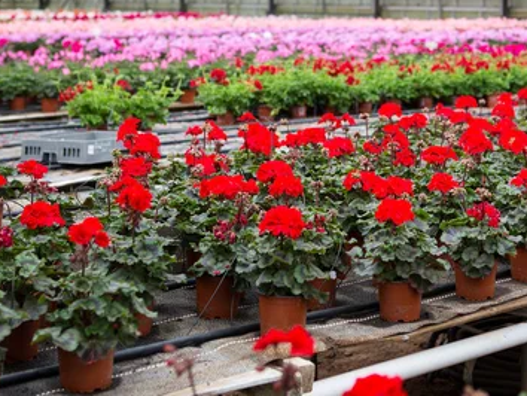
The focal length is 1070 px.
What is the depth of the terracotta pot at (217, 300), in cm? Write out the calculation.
Edges: (195, 297), (240, 297)
True span ≈ 16.8 cm
Span in pixels = 240 - 195 = 45 px
Distance = focal length * true span / span in pixels = 1070 * 16.8 / 45 = 399.5 cm
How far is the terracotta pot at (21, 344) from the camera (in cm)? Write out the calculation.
Edges: (23, 322), (23, 362)
True span ≈ 13.4 cm
Span in pixels = 362 - 322 = 40 px
Distance = focal length * true span / span in pixels = 1070 * 13.4 / 40 = 358.4 cm
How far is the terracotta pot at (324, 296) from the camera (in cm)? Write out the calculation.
Edges: (322, 278), (322, 309)
True span ≈ 11.8 cm
Span in pixels = 309 - 278 = 31 px
Distance = focal length * true span / span in pixels = 1070 * 11.8 / 31 = 407.3 cm
